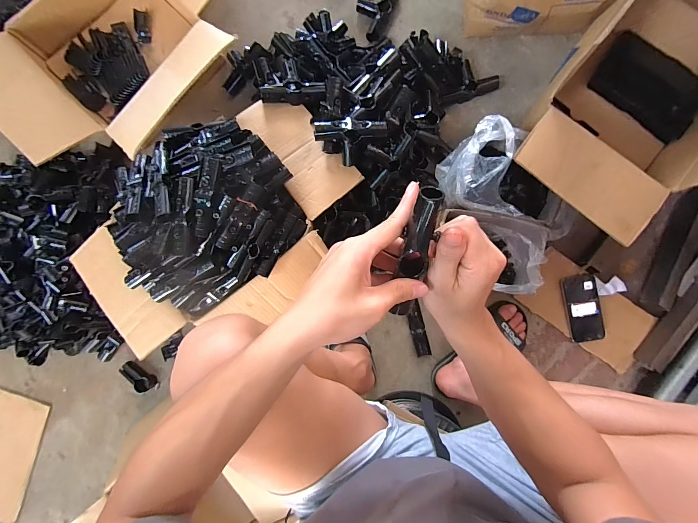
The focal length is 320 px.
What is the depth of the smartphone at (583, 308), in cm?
70.4
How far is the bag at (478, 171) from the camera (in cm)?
66.3
